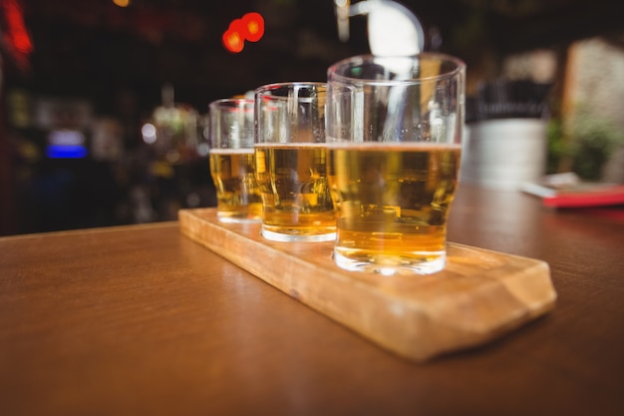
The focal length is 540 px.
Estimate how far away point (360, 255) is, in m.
0.260
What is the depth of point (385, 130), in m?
0.263
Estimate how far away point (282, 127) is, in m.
0.327
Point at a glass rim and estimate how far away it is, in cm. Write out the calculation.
Pixel: (382, 58)
Opposite edges: (327, 71), (466, 65)
Size in pixels = √((466 - 327)² + (71 - 65)²) = 139 px
True size ≈ 6.3 cm
Distance = focal length · true size / size in pixels = 540 · 6.3 / 139 = 24.5 cm
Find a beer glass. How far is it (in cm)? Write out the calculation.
Pixel: (395, 160)
Opposite edges: (387, 273), (403, 56)
Size in pixels = √((403 - 387)² + (273 - 56)²) = 218 px
True size ≈ 10.3 cm
Distance = focal length · true size / size in pixels = 540 · 10.3 / 218 = 25.5 cm
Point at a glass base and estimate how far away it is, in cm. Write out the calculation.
Pixel: (393, 263)
Opposite edges: (334, 261), (446, 263)
Size in pixels = √((446 - 334)² + (263 - 261)²) = 112 px
True size ≈ 5.2 cm
Distance = focal length · true size / size in pixels = 540 · 5.2 / 112 = 25.1 cm
